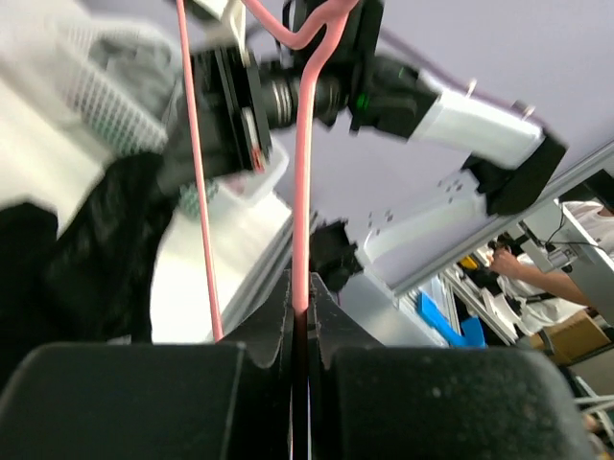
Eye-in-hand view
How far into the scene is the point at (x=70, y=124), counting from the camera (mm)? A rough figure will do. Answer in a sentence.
In camera coordinates, the point at (x=70, y=124) has a depth of 508 millimetres.
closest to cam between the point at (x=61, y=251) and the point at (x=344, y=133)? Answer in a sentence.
Of the point at (x=61, y=251) and the point at (x=344, y=133), the camera is closer to the point at (x=61, y=251).
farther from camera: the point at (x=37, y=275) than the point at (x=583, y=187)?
no
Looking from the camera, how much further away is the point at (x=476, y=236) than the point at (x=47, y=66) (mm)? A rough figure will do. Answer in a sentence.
Compared with the point at (x=47, y=66), the point at (x=476, y=236) is farther from the lens by 291 millimetres.
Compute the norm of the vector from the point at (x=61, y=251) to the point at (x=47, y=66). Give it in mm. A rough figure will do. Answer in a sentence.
distance from the point at (x=61, y=251) to the point at (x=47, y=66) is roughly 385 millimetres
